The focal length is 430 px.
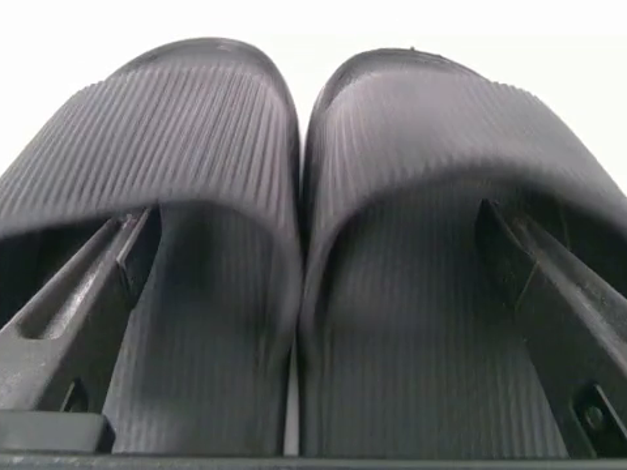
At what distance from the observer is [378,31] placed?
8.50 inches

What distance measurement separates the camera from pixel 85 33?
20.7 cm

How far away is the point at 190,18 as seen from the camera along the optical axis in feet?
0.711

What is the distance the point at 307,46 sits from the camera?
209mm

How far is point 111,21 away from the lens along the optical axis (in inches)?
8.30

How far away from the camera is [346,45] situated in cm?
21.1

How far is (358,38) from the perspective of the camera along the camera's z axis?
214mm

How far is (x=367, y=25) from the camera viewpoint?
0.713 ft
